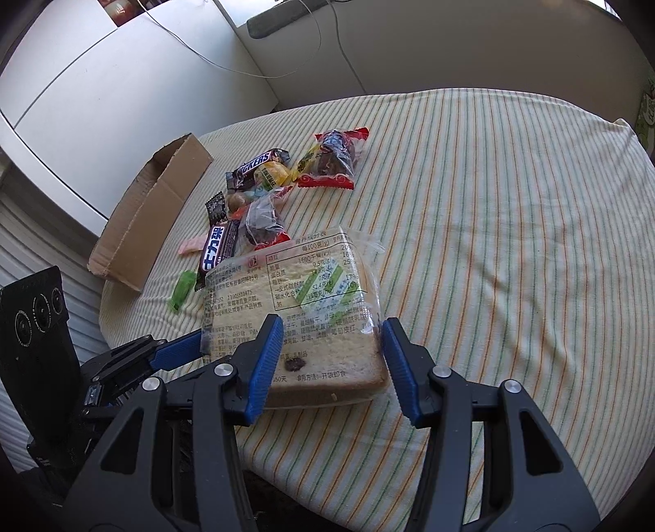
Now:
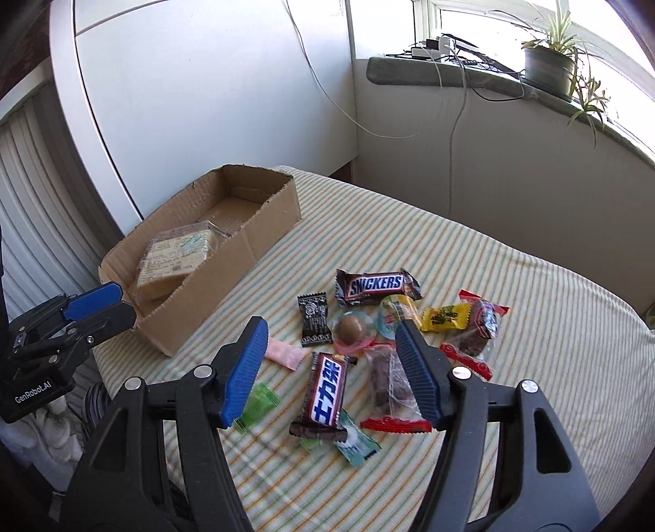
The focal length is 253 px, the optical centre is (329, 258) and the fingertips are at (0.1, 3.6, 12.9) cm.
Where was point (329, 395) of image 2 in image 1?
[214, 248]
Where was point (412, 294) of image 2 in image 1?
[280, 159]
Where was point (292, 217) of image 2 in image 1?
[203, 160]
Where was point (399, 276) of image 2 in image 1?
[268, 152]
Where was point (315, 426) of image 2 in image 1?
[205, 274]
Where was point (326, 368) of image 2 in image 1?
[214, 232]
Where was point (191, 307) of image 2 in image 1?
[142, 245]
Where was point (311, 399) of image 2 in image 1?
[203, 256]
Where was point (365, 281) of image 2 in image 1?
[242, 168]
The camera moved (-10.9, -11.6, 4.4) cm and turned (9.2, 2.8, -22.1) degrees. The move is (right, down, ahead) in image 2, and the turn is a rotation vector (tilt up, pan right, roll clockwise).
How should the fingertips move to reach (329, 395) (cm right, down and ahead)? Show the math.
Match in image 1: (214, 248)
Lens distortion: too large to triangulate
Depth by eye ~ 16.4 cm
Right of the camera ~ 0.0 cm
Down from the camera ~ 10.0 cm
From the fingertips = (right, down, depth) - fingertips = (0.0, 10.0, 16.4) - (0.1, 3.6, 12.9) = (-0.1, 6.4, 3.5) cm
Between the fingers? no
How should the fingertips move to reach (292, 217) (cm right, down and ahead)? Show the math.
Match in image 1: (203, 160)
Lens distortion: too large to triangulate
Depth by eye ~ 32.3 cm
Right of the camera = (x - centre x) * depth / focal length = (292 - 329) * 32.3 / 253 = -4.7 cm
Down from the camera = (y - centre y) * depth / focal length = (217 - 258) * 32.3 / 253 = -5.2 cm
From the fingertips = (right, down, depth) - fingertips = (-4.7, -5.2, 32.3) - (0.1, 3.6, 12.9) = (-4.8, -8.8, 19.4) cm
Between the fingers? no
